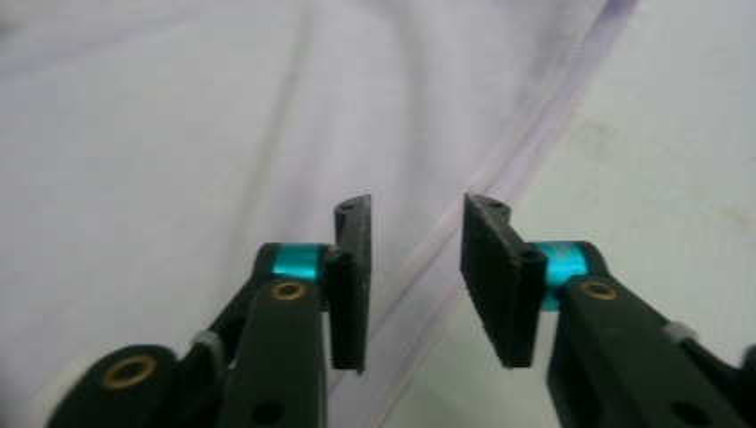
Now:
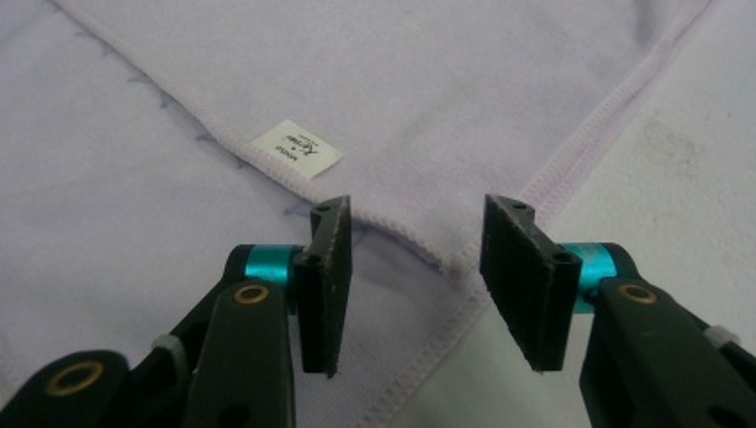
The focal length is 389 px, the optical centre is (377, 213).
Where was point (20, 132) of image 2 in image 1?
[45, 206]
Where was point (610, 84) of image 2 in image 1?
[534, 85]
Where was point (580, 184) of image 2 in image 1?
[510, 178]
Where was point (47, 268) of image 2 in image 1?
[85, 313]
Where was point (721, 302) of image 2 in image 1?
[627, 259]
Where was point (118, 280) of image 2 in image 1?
[142, 315]
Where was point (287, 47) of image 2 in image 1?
[256, 95]
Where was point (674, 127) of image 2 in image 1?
[590, 115]
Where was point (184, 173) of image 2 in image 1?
[183, 220]
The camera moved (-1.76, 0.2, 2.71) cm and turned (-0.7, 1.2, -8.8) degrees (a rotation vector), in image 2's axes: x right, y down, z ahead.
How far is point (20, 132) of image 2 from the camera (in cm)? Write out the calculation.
Match in image 1: (45, 206)
Lens distortion: small
Without the rotation = (45, 206) rotated by (0.7, -1.2, 8.8) degrees = (36, 149)
Shift in y = 149 - 132 = 17 px
Pixels from centre = 149 - 213 = -64 px
Depth = (focal length · move down - pixels from centre · move ahead) / shift = (389 · 0.2 - (-64) · 2.71) / 17 = (77.8 - (-173.44)) / 17 = 251.24 / 17 = 14.8 cm
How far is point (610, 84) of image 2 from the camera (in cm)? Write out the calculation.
Match in image 1: (534, 85)
Lens distortion: small
Without the rotation = (534, 85) rotated by (0.7, -1.2, 8.8) degrees = (543, 106)
Shift in x = 543 - 610 = -67 px
Pixels from centre = 543 - 377 = 166 px
Depth = (focal length · move right - pixels from centre · move ahead) / shift = (389 · (-1.76) - 166 · 2.71) / (-67) = (-684.64 - 449.86) / (-67) = -1134.5 / (-67) = 16.9 cm
